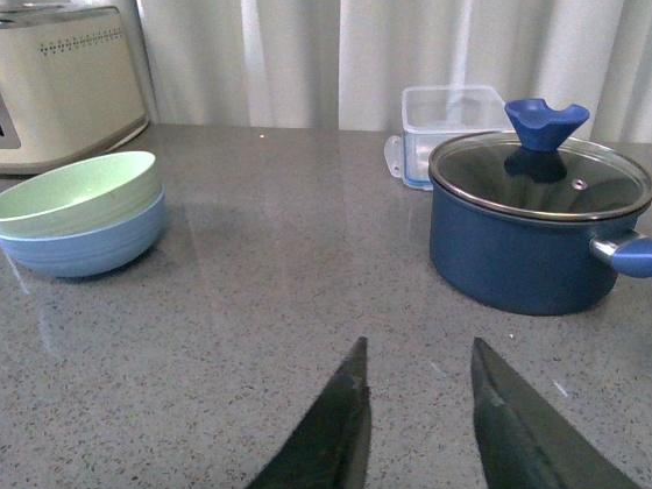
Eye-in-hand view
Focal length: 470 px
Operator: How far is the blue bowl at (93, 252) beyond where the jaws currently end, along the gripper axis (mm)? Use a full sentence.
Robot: To be level with the blue bowl at (93, 252), the gripper must still advance 217 mm.
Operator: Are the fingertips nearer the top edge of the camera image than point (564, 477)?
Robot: Yes.
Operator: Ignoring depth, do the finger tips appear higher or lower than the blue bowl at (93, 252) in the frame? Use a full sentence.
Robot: The finger tips are lower in the frame.
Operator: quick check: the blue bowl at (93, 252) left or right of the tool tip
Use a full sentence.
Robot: The blue bowl at (93, 252) lies to the gripper's left.
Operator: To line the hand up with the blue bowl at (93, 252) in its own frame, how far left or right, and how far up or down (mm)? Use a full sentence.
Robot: The alignment correction needed for the blue bowl at (93, 252) in the gripper's own frame is 215 mm to the left and 106 mm down.
